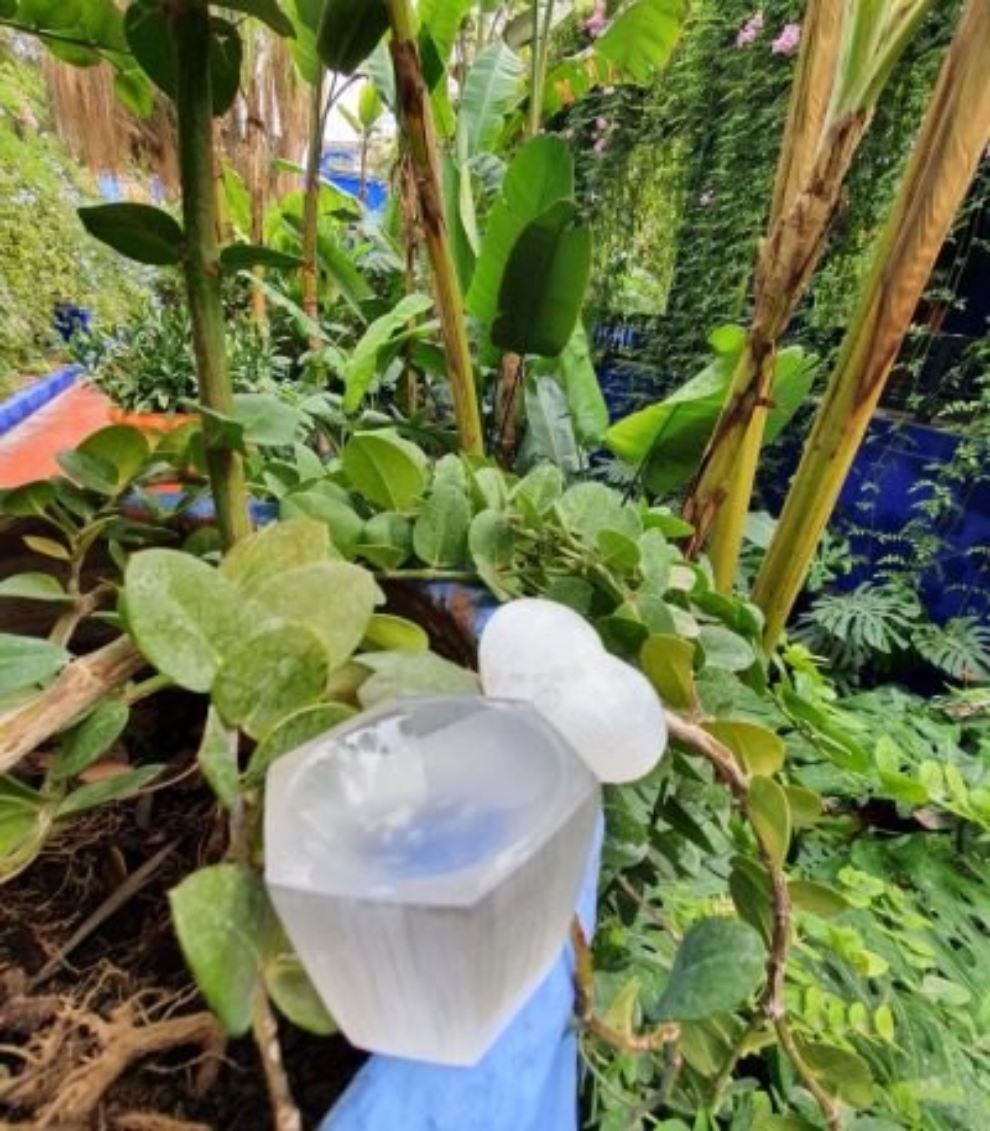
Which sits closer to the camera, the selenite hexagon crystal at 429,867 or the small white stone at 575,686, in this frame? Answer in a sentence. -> The selenite hexagon crystal is nearer the lens.
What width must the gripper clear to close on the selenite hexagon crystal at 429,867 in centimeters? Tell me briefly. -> 8.4 centimetres or so.
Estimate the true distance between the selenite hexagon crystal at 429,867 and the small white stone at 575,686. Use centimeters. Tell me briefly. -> Looks like 6.8 centimetres.
